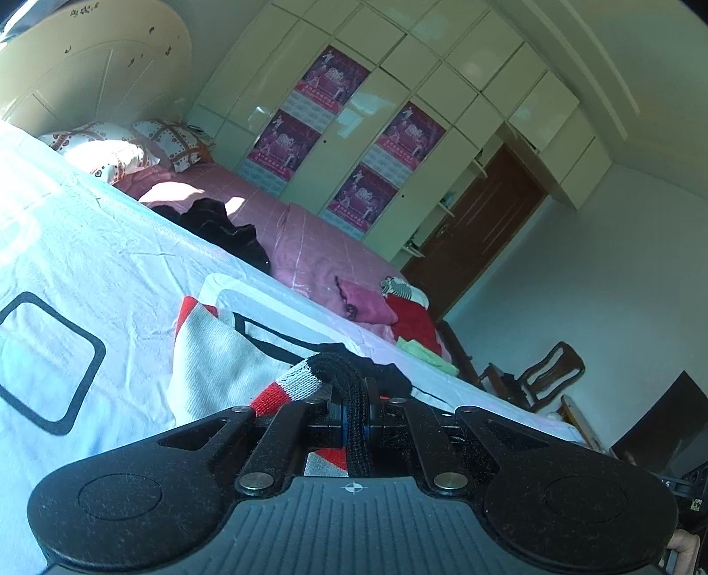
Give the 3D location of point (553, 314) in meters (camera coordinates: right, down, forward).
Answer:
(1.800, 0.068, 2.666)

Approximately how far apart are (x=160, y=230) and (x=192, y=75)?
1.987 metres

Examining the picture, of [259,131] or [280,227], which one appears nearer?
[280,227]

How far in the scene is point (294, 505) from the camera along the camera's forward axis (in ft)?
0.182

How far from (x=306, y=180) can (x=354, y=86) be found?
819mm

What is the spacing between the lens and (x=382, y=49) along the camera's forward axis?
189.3 centimetres

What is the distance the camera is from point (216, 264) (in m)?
0.411

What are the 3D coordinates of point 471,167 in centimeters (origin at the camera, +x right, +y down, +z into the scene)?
(109.0, -131.8, 281.7)

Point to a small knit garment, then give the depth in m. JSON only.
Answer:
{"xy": [213, 363], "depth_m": 0.276}

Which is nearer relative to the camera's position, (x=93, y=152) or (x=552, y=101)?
(x=93, y=152)

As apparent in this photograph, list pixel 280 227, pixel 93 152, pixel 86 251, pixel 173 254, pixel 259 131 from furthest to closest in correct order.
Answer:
pixel 259 131 > pixel 280 227 > pixel 93 152 > pixel 173 254 > pixel 86 251

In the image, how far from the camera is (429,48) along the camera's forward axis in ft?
6.246

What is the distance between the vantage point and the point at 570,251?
107.99 inches

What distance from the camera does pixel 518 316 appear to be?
3019 mm

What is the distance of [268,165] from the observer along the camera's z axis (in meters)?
2.285

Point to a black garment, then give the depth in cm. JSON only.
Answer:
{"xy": [221, 230], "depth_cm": 82.3}

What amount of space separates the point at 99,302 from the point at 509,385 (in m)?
2.631

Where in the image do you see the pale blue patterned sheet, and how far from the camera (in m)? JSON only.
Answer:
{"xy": [89, 247], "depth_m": 0.268}

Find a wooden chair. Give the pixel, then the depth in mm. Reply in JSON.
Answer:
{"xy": [540, 376], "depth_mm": 2425}

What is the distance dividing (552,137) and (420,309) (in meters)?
2.267

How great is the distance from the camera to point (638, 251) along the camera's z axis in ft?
6.705
